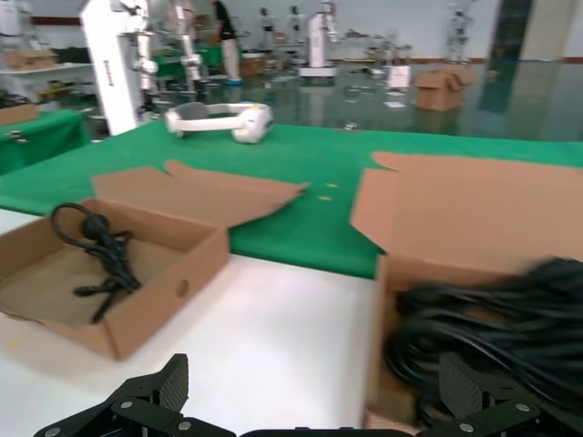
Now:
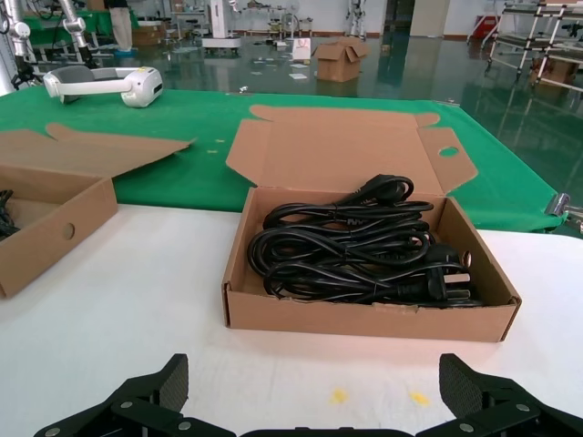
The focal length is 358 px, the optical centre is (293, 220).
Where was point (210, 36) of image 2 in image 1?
[308, 66]
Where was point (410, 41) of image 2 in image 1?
[520, 66]
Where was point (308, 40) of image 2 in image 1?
[406, 68]
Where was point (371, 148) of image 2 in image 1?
[525, 212]
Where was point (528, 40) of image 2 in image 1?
out of view
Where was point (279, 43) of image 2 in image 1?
[375, 71]
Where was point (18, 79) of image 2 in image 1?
[142, 109]
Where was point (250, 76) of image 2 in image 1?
[345, 104]
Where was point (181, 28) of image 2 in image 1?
[281, 59]
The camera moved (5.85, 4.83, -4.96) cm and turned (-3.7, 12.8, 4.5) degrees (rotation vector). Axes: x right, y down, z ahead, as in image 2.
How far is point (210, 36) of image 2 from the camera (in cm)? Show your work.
Match in image 1: (308, 66)
Lens distortion: small
Corrected for the turn = (308, 66) rotated by (3.7, -12.8, -4.5) degrees = (213, 37)
Shift in x = 213 - 210 = 3 px, too small to triangulate
Estimated depth: about 557.5 cm
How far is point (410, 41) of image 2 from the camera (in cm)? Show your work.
Match in image 1: (520, 66)
Lens distortion: small
Corrected for the turn = (520, 66) rotated by (3.7, -12.8, -4.5) degrees = (413, 42)
Shift in x = 413 - 410 = 3 px, too small to triangulate
Estimated depth: about 598.2 cm
